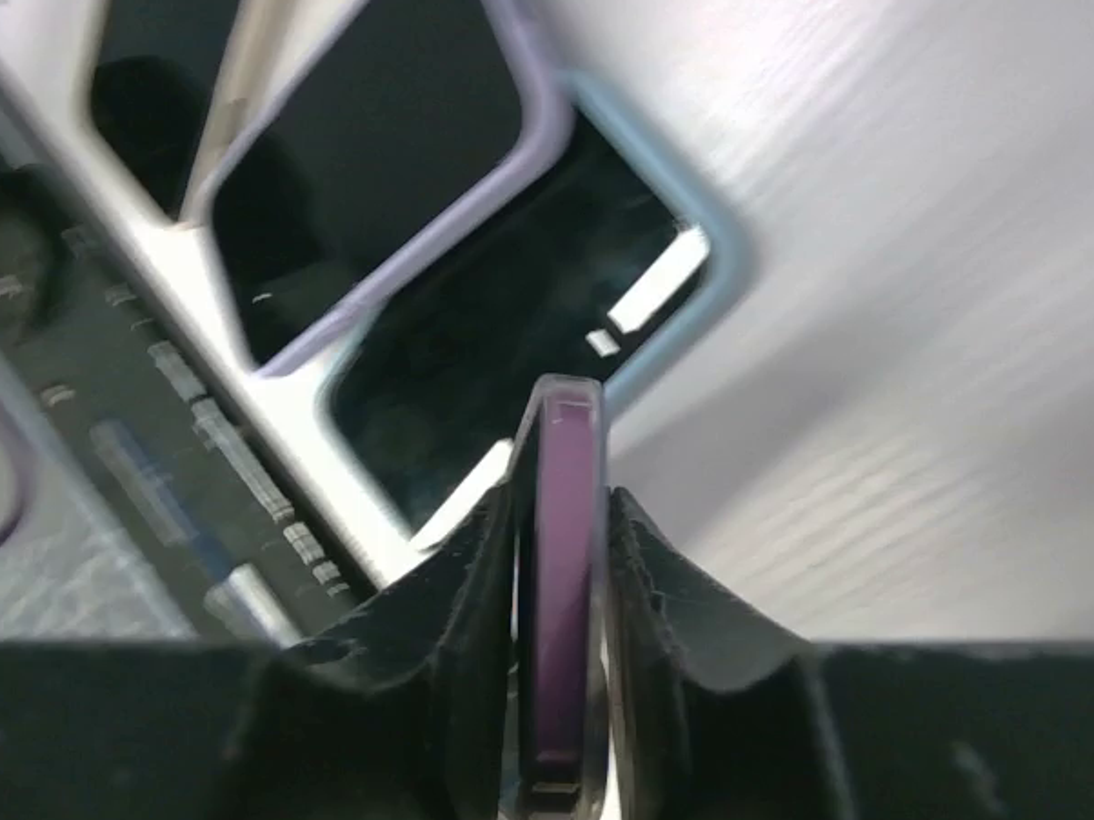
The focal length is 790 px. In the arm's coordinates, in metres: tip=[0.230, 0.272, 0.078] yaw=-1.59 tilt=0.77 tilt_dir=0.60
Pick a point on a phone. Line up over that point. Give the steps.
Phone: at (413, 130)
Going straight down, the gripper lands at: (696, 408)
Offset right in the picture ~ -0.077 m
Offset up in the picture ~ 0.073 m
Picture right, in the arm's axes = (cos(yaw), sin(yaw)) = (cos(-1.59), sin(-1.59)) = (-0.019, -1.000)
Picture up, in the arm's axes = (-sin(yaw), cos(yaw)) = (1.000, -0.019)
Move = offset right * picture right + offset up * picture up = -0.077 * (-0.019, -1.000) + 0.073 * (1.000, -0.019) = (0.074, 0.076) m
New position = tip + move = (0.230, 0.272) + (0.074, 0.076) = (0.304, 0.348) m
Distance to move = sqrt(0.074**2 + 0.076**2) = 0.106 m
Lined up before the move (within 0.02 m)? 0.106 >= 0.02, so no
